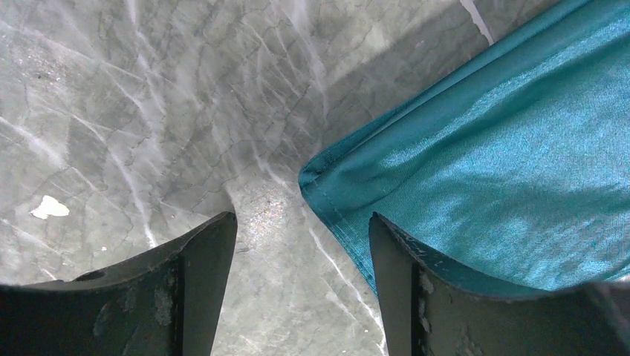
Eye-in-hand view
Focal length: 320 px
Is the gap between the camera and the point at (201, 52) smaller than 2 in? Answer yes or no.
No.
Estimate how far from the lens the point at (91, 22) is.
It's 4.2 in away.
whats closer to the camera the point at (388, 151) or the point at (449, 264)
That would be the point at (449, 264).
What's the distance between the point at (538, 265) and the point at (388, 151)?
approx 6.0 in
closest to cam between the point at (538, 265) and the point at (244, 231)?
The point at (244, 231) is nearer.
